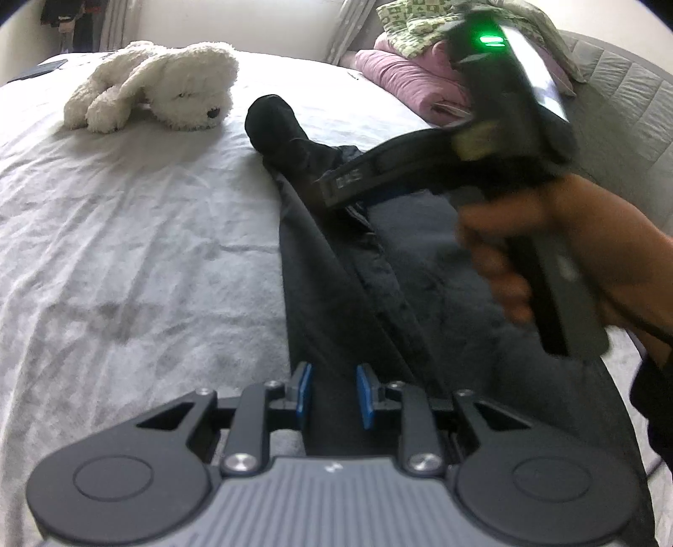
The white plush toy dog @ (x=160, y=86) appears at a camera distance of 0.278 m.
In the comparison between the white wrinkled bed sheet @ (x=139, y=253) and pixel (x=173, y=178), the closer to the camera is the white wrinkled bed sheet @ (x=139, y=253).
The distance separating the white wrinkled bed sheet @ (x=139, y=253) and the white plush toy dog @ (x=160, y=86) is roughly 0.258 m.
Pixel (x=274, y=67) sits 0.766 m from the camera.
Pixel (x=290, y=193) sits 0.250 m from the camera.
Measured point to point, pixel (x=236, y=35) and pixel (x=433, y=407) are 2.450 m apart.
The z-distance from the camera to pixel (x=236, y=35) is 1.543 m.
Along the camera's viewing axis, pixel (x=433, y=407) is 0.090 m out.
